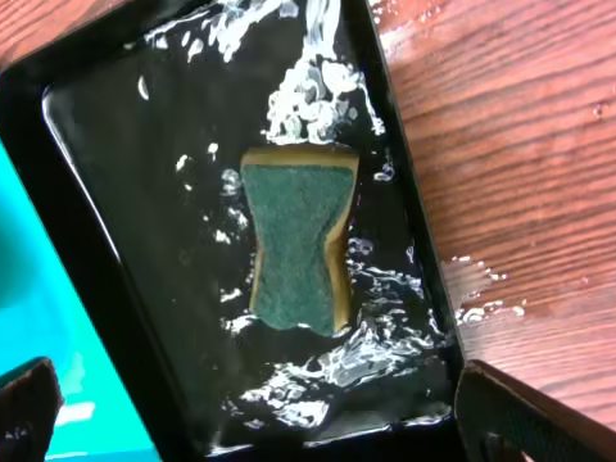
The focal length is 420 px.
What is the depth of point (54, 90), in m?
0.231
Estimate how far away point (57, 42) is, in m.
0.187
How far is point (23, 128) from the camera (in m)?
0.222
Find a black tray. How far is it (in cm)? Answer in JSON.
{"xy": [81, 113], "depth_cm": 23.4}
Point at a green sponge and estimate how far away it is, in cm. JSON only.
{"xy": [298, 177], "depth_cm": 19.1}
